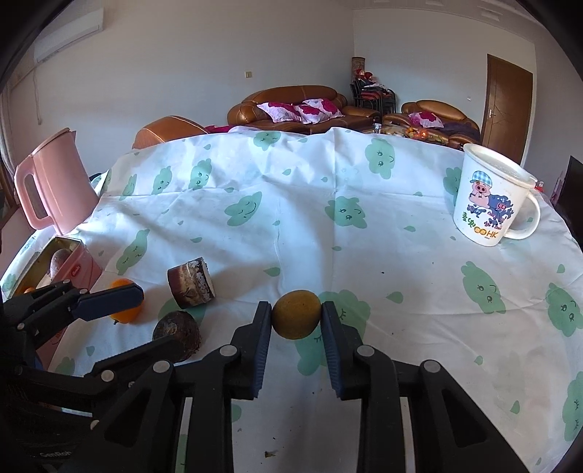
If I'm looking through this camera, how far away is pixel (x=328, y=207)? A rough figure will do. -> 25 centimetres
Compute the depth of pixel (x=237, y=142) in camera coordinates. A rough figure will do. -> 32 centimetres
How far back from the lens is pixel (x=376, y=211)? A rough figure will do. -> 24 centimetres
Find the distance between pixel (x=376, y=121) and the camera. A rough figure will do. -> 278 centimetres
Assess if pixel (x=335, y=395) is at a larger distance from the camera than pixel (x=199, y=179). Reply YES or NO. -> NO
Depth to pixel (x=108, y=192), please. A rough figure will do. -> 37 centimetres
